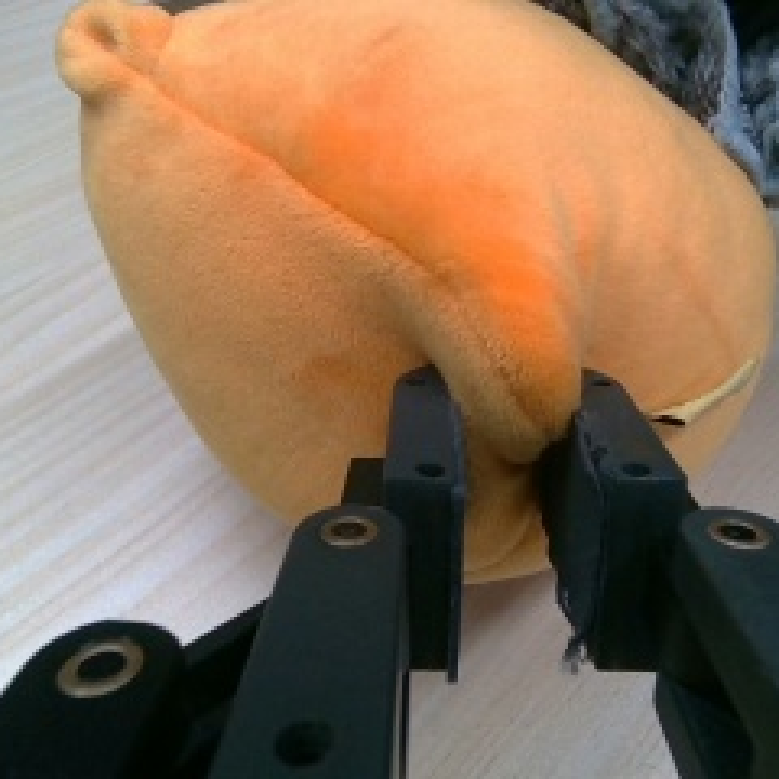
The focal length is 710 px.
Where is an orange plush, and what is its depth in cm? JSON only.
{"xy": [404, 245], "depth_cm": 10.3}
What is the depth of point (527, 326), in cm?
9.4
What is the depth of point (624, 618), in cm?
7.9
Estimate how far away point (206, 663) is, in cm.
6.4
